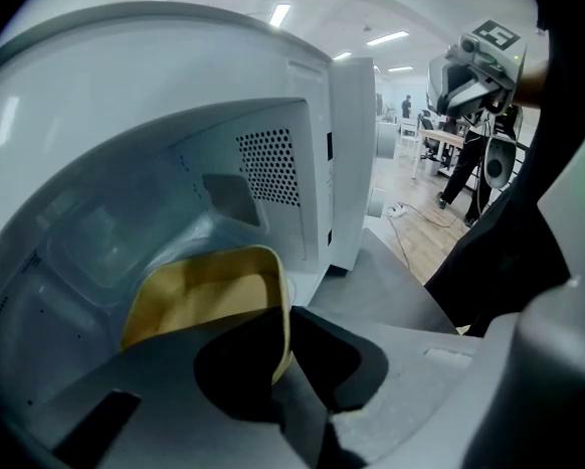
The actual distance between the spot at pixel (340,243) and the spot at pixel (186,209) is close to 279 mm.
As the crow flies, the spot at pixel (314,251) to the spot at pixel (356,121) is 123 mm.
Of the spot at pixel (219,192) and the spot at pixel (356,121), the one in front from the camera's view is the spot at pixel (356,121).
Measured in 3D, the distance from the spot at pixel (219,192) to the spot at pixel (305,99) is 161 mm.
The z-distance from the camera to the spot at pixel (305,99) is 67 mm.
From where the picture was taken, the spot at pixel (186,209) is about 253 mm away.
